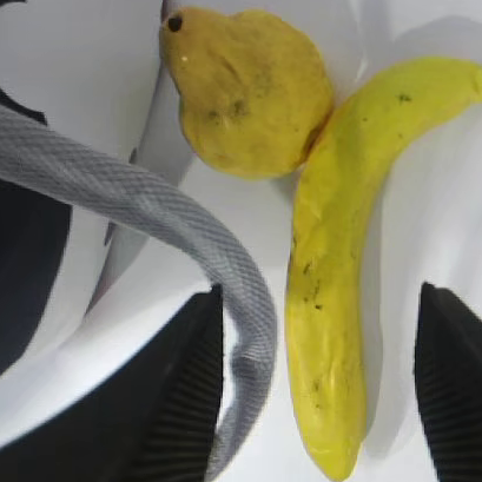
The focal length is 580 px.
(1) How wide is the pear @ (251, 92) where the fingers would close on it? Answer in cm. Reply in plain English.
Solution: The physical width of the pear @ (251, 92) comes out to 6.4cm.
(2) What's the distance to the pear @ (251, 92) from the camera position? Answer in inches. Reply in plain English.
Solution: The distance between the lens and the pear @ (251, 92) is 9.0in.
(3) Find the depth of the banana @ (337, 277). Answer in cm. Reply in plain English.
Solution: The distance between the lens and the banana @ (337, 277) is 24.1cm.
